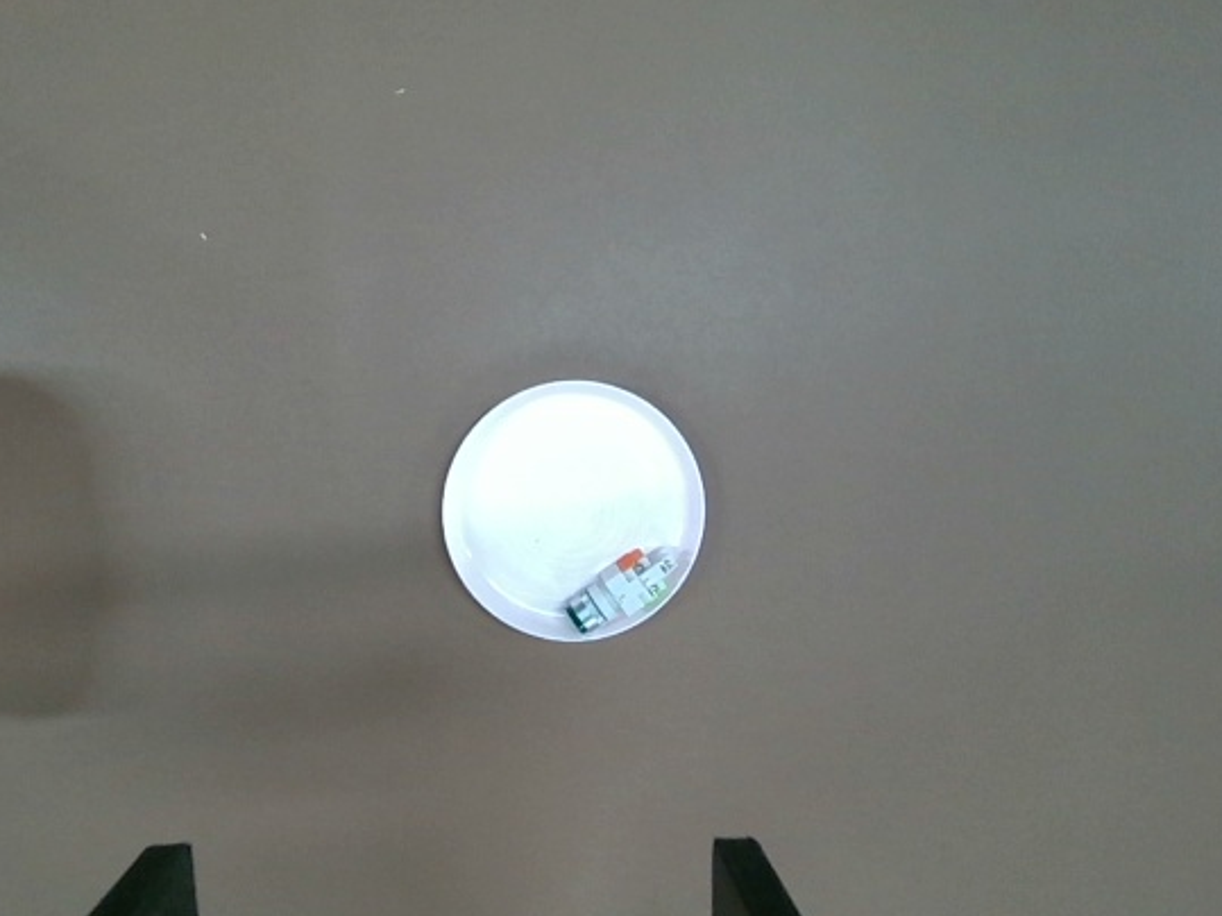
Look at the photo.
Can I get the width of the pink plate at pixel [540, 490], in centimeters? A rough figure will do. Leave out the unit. 19
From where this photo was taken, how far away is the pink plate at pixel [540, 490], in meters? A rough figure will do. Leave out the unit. 0.63
